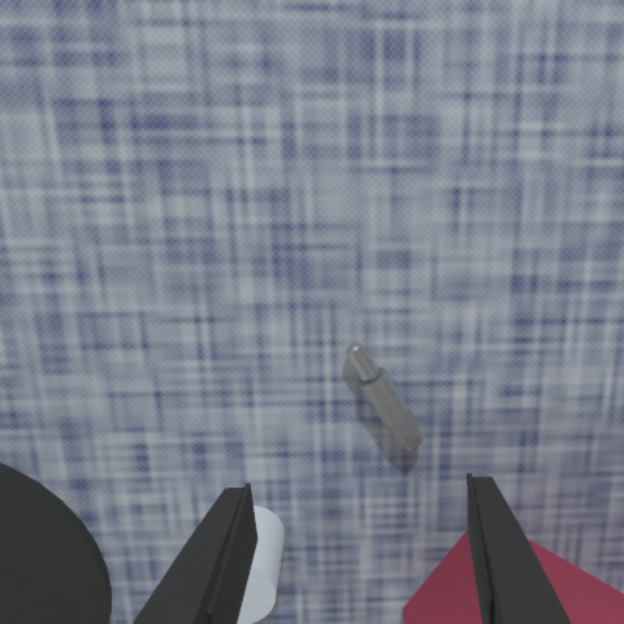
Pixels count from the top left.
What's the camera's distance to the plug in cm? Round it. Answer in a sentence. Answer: The camera is separated from the plug by 21 centimeters.
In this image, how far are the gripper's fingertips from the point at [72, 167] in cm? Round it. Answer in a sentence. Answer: The straight-line distance between the gripper tips and the point at [72, 167] is 12 centimeters.
